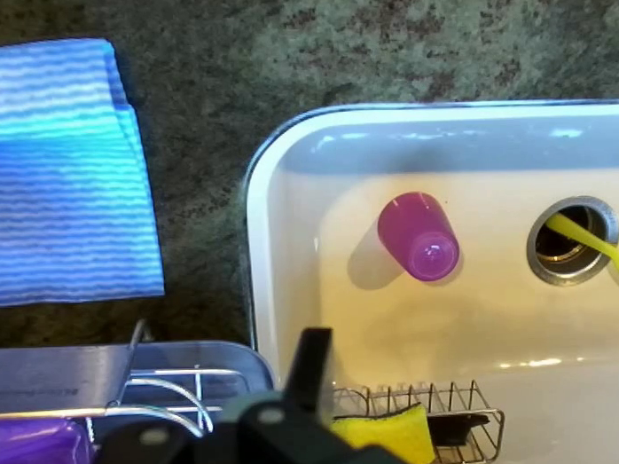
To pick up the purple cup, how wide is it across? Reply in plain English.

Best guess: 7.2 centimetres.

Need the farther of the blue striped cloth and the white sink from the camera. Reply in plain English.

the white sink

Which of the drain and the purple cup is at the front, depth-wise? Reply in plain English.

Closer: the purple cup

